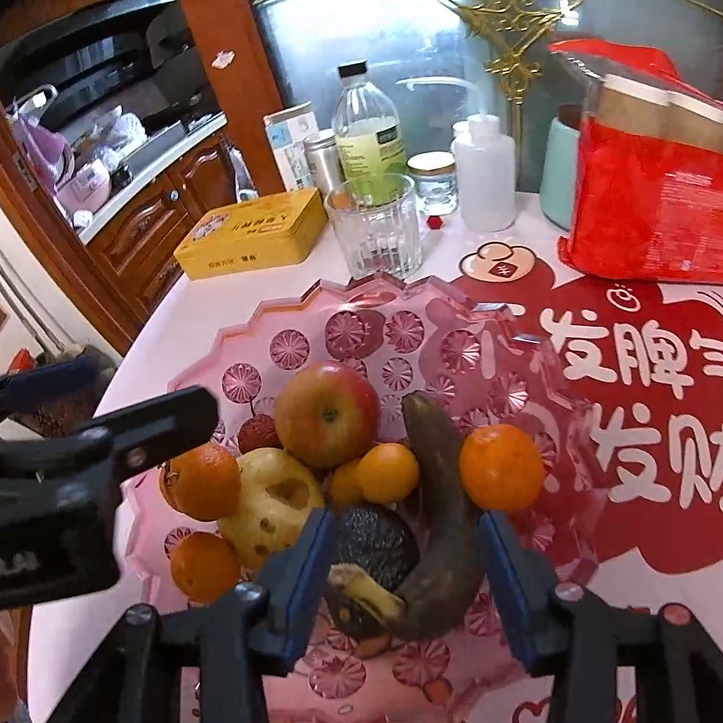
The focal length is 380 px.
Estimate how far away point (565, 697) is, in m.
0.049
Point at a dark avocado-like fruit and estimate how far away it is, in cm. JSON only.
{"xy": [375, 539], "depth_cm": 17.7}
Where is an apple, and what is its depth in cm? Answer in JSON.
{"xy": [327, 415], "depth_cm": 21.7}
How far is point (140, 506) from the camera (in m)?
0.192
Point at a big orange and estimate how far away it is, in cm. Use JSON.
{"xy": [504, 472], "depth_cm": 16.7}
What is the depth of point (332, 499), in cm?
22.0
